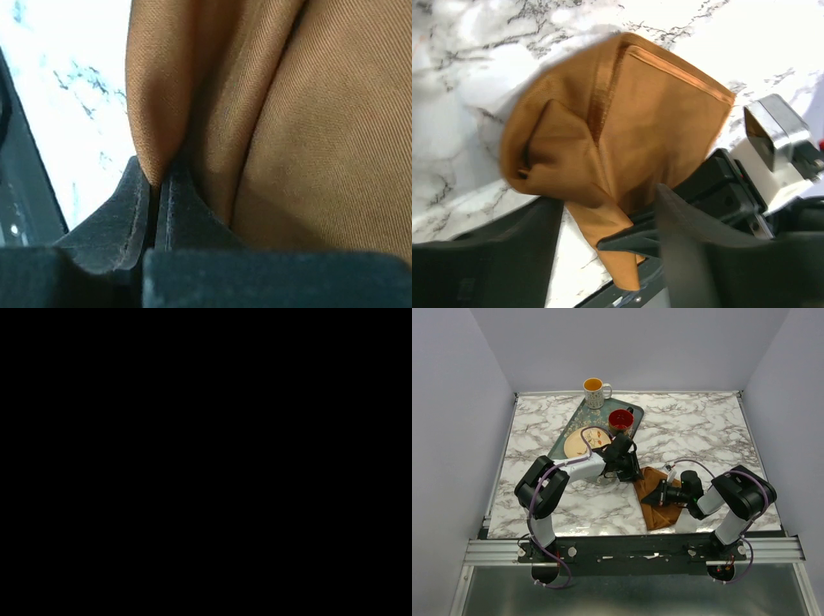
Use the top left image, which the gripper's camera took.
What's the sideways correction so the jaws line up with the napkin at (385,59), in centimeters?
5.1 centimeters to the right
